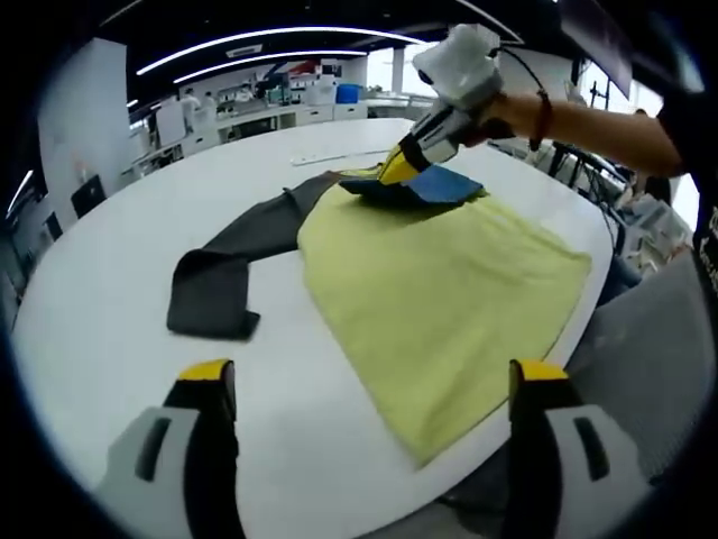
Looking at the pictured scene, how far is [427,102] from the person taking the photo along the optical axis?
227.4 centimetres

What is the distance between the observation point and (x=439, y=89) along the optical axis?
0.169 m

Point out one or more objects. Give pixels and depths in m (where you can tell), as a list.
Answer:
- blue sleeve (431, 186): 0.398 m
- yellow-green shirt (438, 292): 0.222 m
- white table (112, 303)

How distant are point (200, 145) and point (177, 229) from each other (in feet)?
6.373

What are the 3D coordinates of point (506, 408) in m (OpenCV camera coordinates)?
(0.105, 0.108, 0.137)

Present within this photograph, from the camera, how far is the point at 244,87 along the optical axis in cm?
359.3

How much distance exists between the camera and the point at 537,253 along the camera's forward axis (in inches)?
10.75

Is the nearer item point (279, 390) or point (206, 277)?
point (279, 390)

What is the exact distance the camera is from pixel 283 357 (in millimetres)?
171

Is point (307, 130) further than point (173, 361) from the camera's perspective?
Yes

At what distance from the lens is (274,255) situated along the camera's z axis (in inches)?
10.36

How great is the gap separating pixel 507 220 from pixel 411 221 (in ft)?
0.551

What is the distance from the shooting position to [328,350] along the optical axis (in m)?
0.179

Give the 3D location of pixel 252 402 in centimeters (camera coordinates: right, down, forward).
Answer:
(-8.5, 10.0, 14.1)

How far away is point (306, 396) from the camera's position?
14.9cm

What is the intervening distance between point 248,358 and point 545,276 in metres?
0.334

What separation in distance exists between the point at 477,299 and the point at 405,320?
7.8 cm

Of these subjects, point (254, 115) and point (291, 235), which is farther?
point (254, 115)
